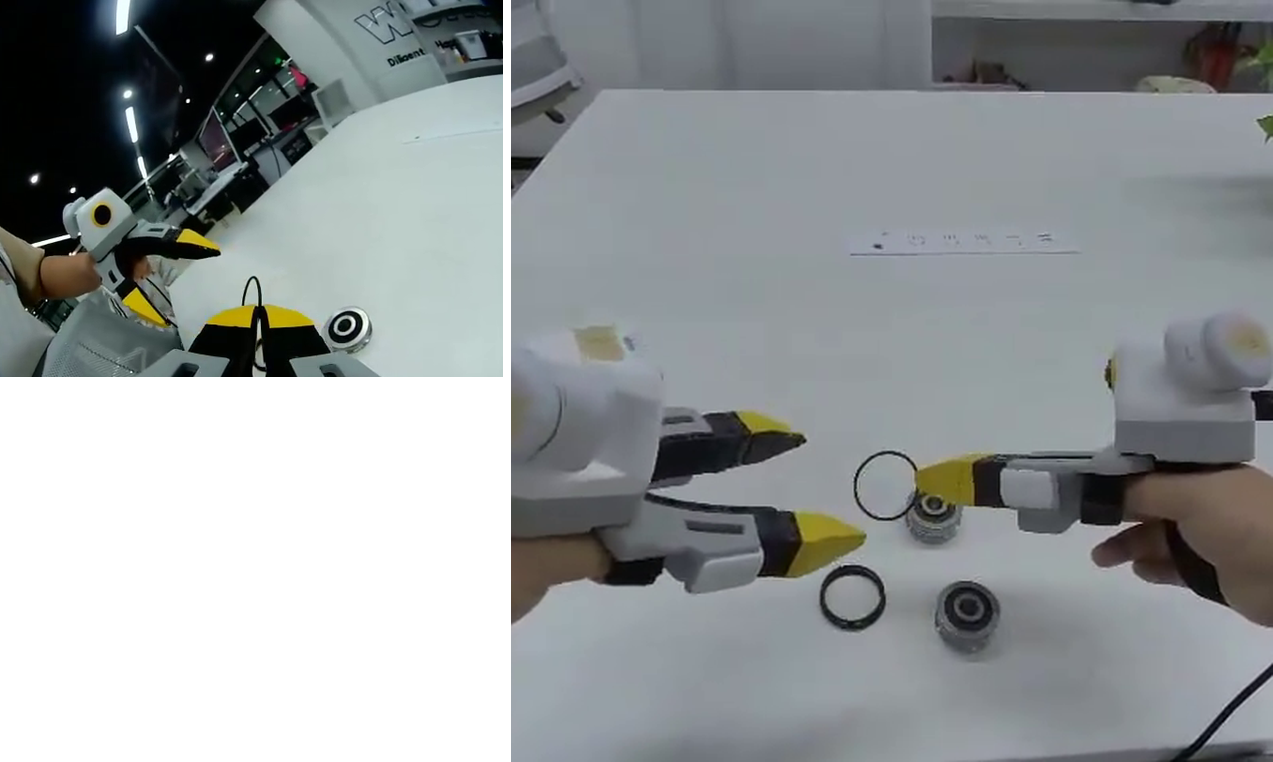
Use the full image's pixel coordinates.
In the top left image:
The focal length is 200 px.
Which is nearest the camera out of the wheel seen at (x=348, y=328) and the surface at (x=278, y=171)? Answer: wheel seen at (x=348, y=328)
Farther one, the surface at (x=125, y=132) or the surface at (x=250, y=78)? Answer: surface at (x=250, y=78)
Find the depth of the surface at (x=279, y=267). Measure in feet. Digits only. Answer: 0.9
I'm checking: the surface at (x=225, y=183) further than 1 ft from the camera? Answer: Yes
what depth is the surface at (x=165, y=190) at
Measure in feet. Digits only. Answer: 11.3
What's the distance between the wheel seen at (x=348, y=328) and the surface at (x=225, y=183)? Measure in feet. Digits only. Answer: 2.0
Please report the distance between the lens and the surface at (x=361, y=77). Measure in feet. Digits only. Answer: 5.4
